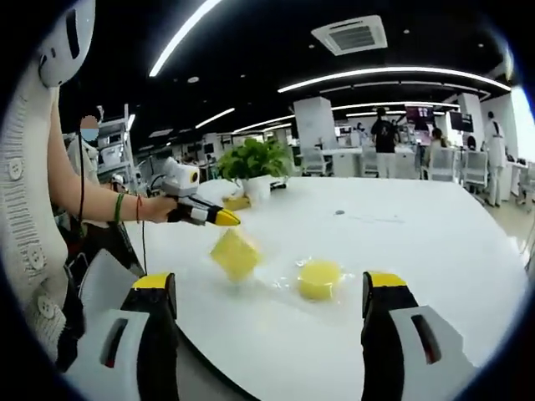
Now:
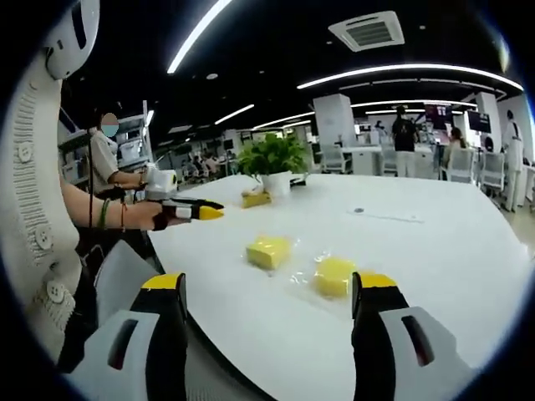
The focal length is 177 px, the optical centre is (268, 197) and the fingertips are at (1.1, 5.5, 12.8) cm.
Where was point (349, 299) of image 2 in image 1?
[335, 302]
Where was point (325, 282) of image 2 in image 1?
[309, 286]
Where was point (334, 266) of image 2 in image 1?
[319, 269]
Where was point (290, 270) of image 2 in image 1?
[271, 275]
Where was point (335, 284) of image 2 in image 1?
[319, 287]
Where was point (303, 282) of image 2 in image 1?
[286, 287]
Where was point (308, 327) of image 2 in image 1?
[293, 331]
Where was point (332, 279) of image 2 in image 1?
[316, 283]
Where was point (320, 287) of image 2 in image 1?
[303, 291]
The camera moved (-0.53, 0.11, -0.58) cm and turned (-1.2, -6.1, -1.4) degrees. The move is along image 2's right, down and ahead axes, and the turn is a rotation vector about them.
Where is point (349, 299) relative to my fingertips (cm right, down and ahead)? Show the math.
In image 1: (335, 302)
Lens distortion: too large to triangulate
Estimated depth ~ 24.9 cm
Right of the camera ~ 14.3 cm
Down from the camera ~ 17.9 cm
Offset = (right, down, depth) - fingertips = (14.3, 17.9, 24.9) - (1.1, 5.5, 12.8) = (13.2, 12.4, 12.1) cm
If I closed now, would that point be between the fingertips? no
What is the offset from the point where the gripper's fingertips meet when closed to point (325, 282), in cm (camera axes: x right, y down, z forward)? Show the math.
In image 1: (309, 286)
Lens distortion: too large to triangulate
Estimated depth ~ 27.3 cm
Right of the camera ~ 10.0 cm
Down from the camera ~ 15.0 cm
Offset = (right, down, depth) - fingertips = (10.0, 15.0, 27.3) - (1.1, 5.5, 12.8) = (8.9, 9.5, 14.5) cm
If I closed now, would that point be between the fingertips? no
